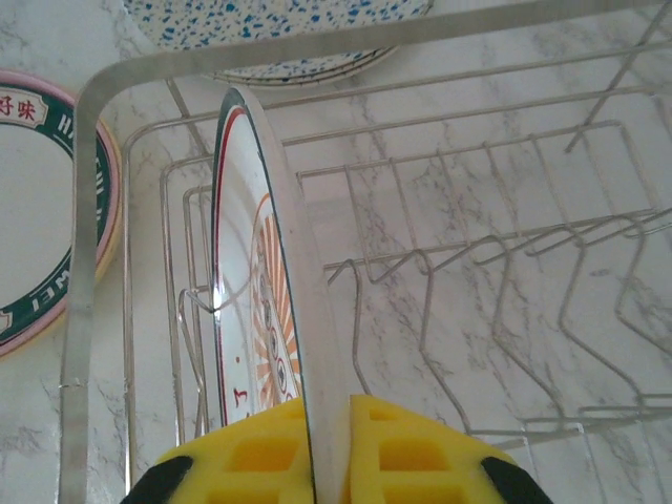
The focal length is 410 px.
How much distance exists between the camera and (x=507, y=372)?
0.244 meters

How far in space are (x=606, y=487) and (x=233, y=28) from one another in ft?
1.233

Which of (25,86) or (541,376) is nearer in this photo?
(541,376)

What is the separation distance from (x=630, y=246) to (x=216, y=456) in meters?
0.292

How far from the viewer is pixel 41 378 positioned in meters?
0.246

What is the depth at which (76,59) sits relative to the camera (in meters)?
0.314

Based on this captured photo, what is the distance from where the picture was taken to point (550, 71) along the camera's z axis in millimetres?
303

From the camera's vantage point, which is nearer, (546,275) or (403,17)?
(546,275)

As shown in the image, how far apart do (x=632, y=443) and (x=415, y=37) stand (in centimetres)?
24.7

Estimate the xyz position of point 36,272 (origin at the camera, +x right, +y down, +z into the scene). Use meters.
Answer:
(-0.182, 0.010, 0.249)

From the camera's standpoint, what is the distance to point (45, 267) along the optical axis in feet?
0.817

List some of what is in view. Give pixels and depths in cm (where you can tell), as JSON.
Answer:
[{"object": "round white orange-emblem plate", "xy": [253, 285], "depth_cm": 17.6}, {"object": "silver wire dish rack", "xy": [420, 32]}]

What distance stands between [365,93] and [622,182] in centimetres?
18.6

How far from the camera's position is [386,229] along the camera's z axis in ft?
0.885

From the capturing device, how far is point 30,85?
27.2 centimetres

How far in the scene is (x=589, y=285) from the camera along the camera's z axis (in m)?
0.258

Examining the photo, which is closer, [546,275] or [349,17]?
[546,275]

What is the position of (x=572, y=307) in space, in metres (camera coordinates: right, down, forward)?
(0.147, 0.032, 0.254)
